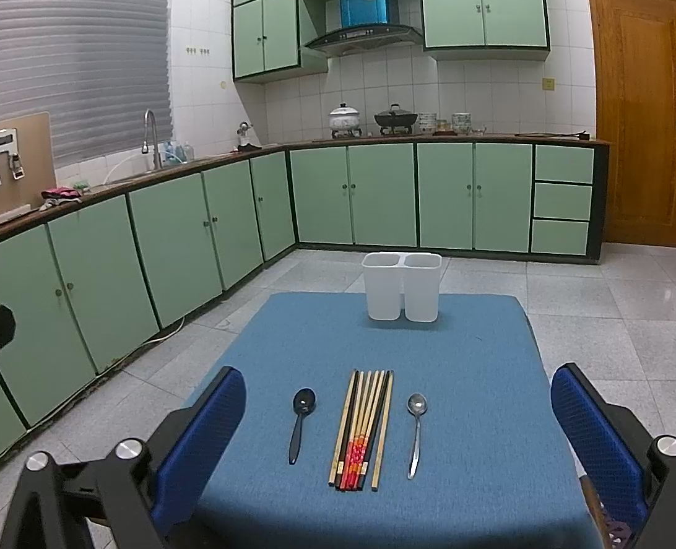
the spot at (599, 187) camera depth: 72.2 in
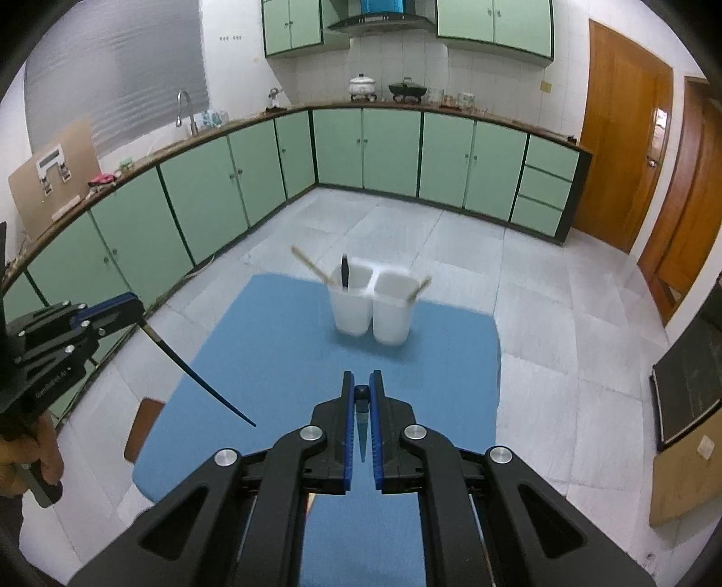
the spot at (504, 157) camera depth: 58.7 in
